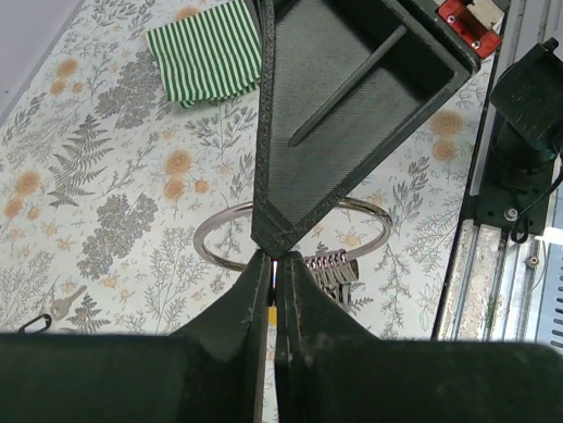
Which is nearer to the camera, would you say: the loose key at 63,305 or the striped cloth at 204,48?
loose key
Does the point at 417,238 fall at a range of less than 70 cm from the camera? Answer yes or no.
yes
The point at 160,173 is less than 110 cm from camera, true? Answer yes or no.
yes
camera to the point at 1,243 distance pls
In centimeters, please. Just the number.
58.9
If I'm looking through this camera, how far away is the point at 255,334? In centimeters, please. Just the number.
7.8
